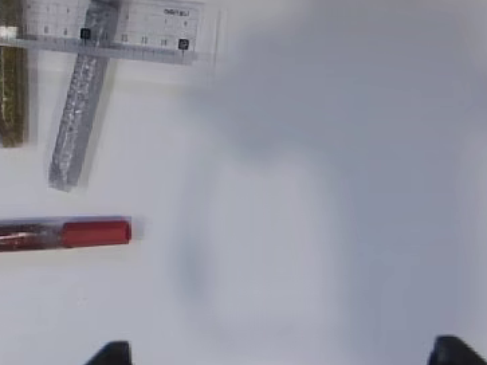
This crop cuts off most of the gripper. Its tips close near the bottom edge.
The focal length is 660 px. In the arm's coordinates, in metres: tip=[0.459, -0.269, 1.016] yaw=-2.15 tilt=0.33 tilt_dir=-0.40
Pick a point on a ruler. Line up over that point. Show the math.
Ruler: at (48, 16)
Going straight down, the gripper lands at: (297, 223)
Error right in the picture: about -0.129 m
Error up in the picture: about 0.108 m
Picture right, in the arm's axes = (cos(yaw), sin(yaw)) = (cos(-2.15), sin(-2.15)) = (-0.547, -0.837)
Picture up, in the arm's axes = (-sin(yaw), cos(yaw)) = (0.837, -0.547)
Move = error right * picture right + error up * picture up = -0.129 * (-0.547, -0.837) + 0.108 * (0.837, -0.547) = (0.161, 0.049) m
Target = tip + move = (0.459, -0.269) + (0.161, 0.049) = (0.620, -0.220) m
Length of the move = sqrt(0.161^2 + 0.049^2) = 0.168 m
Lined up before moving (within 0.02 m)? 0.168 >= 0.02, so no
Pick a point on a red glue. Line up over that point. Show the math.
Red glue: at (7, 235)
Going straight down, the gripper lands at: (297, 223)
Error right in the picture: about -0.151 m
Error up in the picture: about -0.004 m
Picture right, in the arm's axes = (cos(yaw), sin(yaw)) = (cos(-2.15), sin(-2.15)) = (-0.547, -0.837)
Picture up, in the arm's axes = (-sin(yaw), cos(yaw)) = (0.837, -0.547)
Move = error right * picture right + error up * picture up = -0.151 * (-0.547, -0.837) + (-0.004) * (0.837, -0.547) = (0.079, 0.129) m
Target = tip + move = (0.459, -0.269) + (0.079, 0.129) = (0.538, -0.140) m
Length of the move = sqrt(0.079^2 + 0.129^2) = 0.151 m
Lined up before moving (within 0.02 m)? 0.151 >= 0.02, so no
